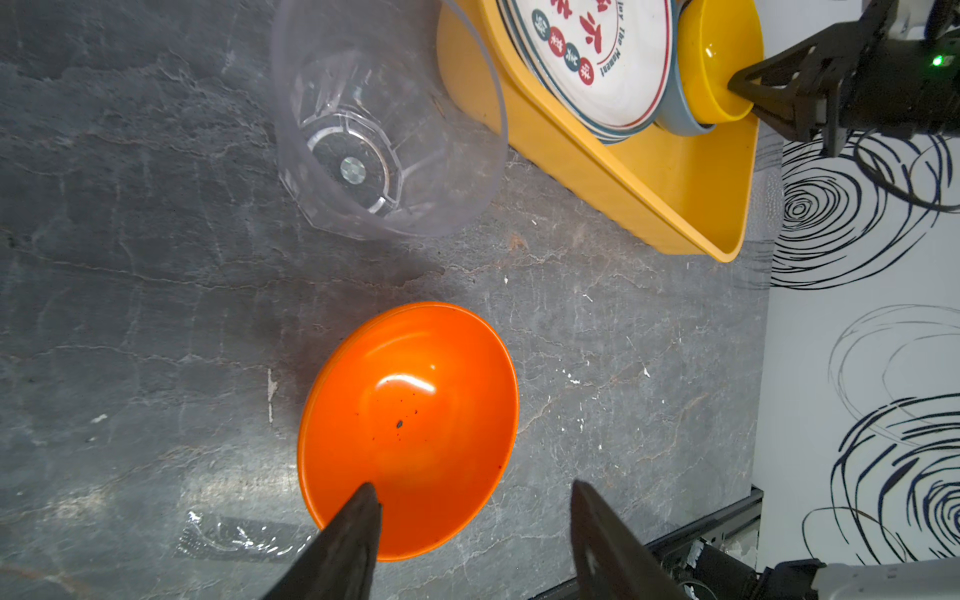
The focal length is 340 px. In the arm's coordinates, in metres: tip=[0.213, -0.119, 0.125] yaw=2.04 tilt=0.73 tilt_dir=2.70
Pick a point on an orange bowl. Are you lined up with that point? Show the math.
Orange bowl: pixel (411, 413)
Spot straight below the gripper: (357, 399)
Offset right in the picture ≈ 0.033 m
Offset up in the picture ≈ -0.016 m
Picture right, in the arm's axes = (cos(yaw), sin(yaw)) = (cos(2.04), sin(2.04)) = (-0.452, 0.892)
Picture up, in the arm's axes = (-sin(yaw), cos(yaw)) = (-0.892, -0.452)
Move = offset right * picture right + offset up * picture up = 0.033 * (-0.452, 0.892) + (-0.016) * (-0.892, -0.452) = (-0.001, 0.037) m
New position = tip + move = (0.213, -0.119) + (-0.001, 0.037) = (0.212, -0.082) m
Length of the move = sqrt((-0.001)^2 + 0.037^2) = 0.037 m
Lined up (within 0.02 m)? 0.037 >= 0.02, so no
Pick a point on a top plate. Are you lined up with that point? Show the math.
Top plate: pixel (601, 44)
Spot straight below the gripper: (357, 399)
Offset right in the picture ≈ 0.188 m
Offset up in the picture ≈ 0.236 m
Picture right, in the arm's axes = (cos(yaw), sin(yaw)) = (cos(2.04), sin(2.04)) = (-0.452, 0.892)
Picture up, in the arm's axes = (-sin(yaw), cos(yaw)) = (-0.892, -0.452)
Move = offset right * picture right + offset up * picture up = 0.188 * (-0.452, 0.892) + 0.236 * (-0.892, -0.452) = (-0.295, 0.061) m
New position = tip + move = (0.213, -0.119) + (-0.295, 0.061) = (-0.082, -0.058) m
Length of the move = sqrt((-0.295)^2 + 0.061^2) = 0.301 m
Lined up (within 0.02 m)? 0.301 >= 0.02, so no
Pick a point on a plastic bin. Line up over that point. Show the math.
Plastic bin: pixel (668, 184)
Spot straight below the gripper: (357, 399)
Offset right in the picture ≈ 0.352 m
Offset up in the picture ≈ 0.167 m
Picture right, in the arm's axes = (cos(yaw), sin(yaw)) = (cos(2.04), sin(2.04)) = (-0.452, 0.892)
Picture up, in the arm's axes = (-sin(yaw), cos(yaw)) = (-0.892, -0.452)
Move = offset right * picture right + offset up * picture up = 0.352 * (-0.452, 0.892) + 0.167 * (-0.892, -0.452) = (-0.308, 0.238) m
New position = tip + move = (0.213, -0.119) + (-0.308, 0.238) = (-0.095, 0.119) m
Length of the move = sqrt((-0.308)^2 + 0.238^2) = 0.389 m
Already lined up (within 0.02 m)? 0.389 >= 0.02, so no
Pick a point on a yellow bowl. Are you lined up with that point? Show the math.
Yellow bowl: pixel (718, 32)
Spot straight below the gripper: (357, 399)
Offset right in the picture ≈ 0.336 m
Offset up in the picture ≈ 0.289 m
Picture right, in the arm's axes = (cos(yaw), sin(yaw)) = (cos(2.04), sin(2.04)) = (-0.452, 0.892)
Picture up, in the arm's axes = (-sin(yaw), cos(yaw)) = (-0.892, -0.452)
Move = offset right * picture right + offset up * picture up = 0.336 * (-0.452, 0.892) + 0.289 * (-0.892, -0.452) = (-0.410, 0.169) m
New position = tip + move = (0.213, -0.119) + (-0.410, 0.169) = (-0.197, 0.050) m
Length of the move = sqrt((-0.410)^2 + 0.169^2) = 0.443 m
Lined up (within 0.02 m)? 0.443 >= 0.02, so no
